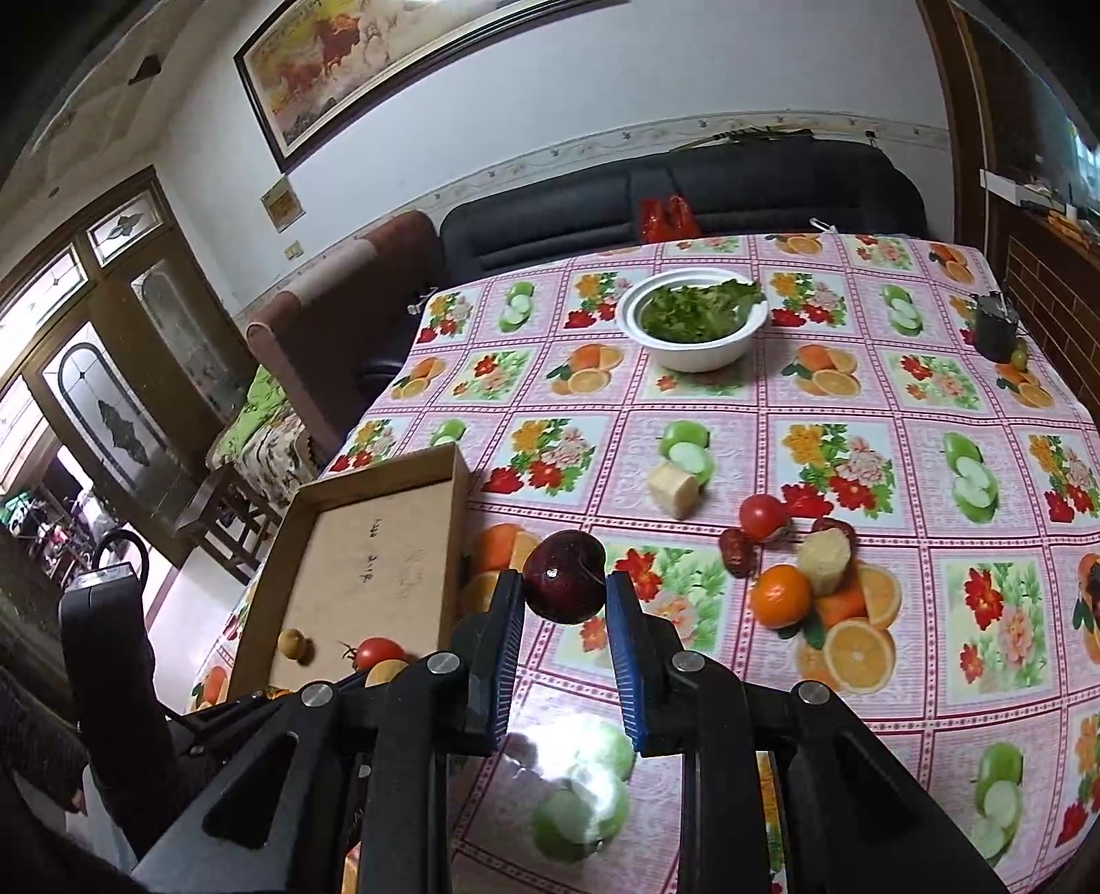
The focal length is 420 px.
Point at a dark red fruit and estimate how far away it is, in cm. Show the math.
Location: (563, 569)
Opposite edges: (564, 530), (564, 623)
Size in pixels = 623 - 530 = 93 px
True size ≈ 2.9 cm
Distance from the camera = focal length × true size / size in pixels = 420 × 2.9 / 93 = 13.1 cm
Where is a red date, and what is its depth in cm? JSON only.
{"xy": [735, 547], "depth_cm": 24.1}
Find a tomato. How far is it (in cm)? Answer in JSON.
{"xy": [765, 516], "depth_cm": 23.7}
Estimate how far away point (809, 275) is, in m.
0.40
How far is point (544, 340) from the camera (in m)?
0.50
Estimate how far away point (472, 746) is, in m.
0.07
